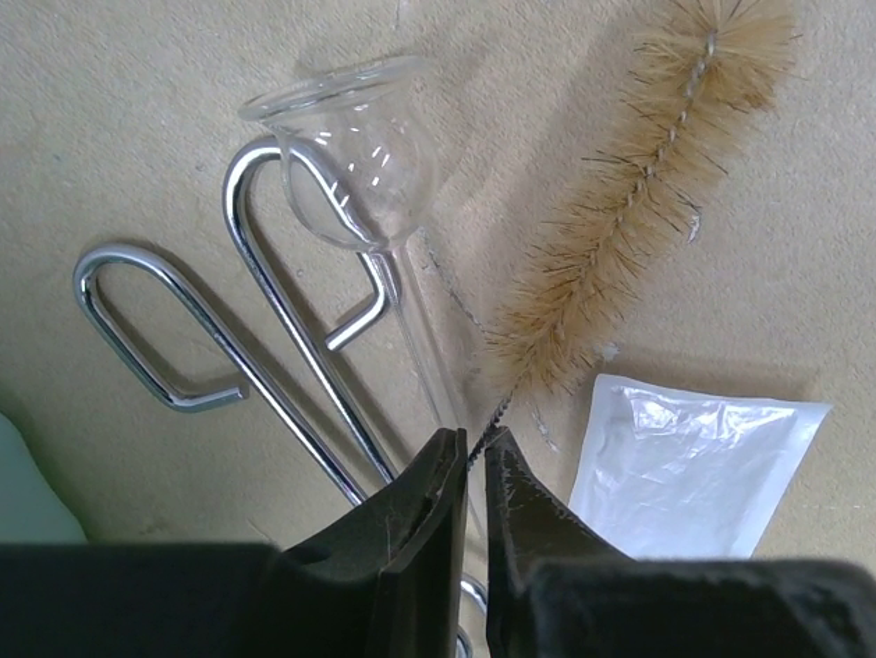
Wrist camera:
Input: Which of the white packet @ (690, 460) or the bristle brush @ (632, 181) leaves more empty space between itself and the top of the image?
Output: the white packet
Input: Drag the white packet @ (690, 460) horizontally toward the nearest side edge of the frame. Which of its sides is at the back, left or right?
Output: left
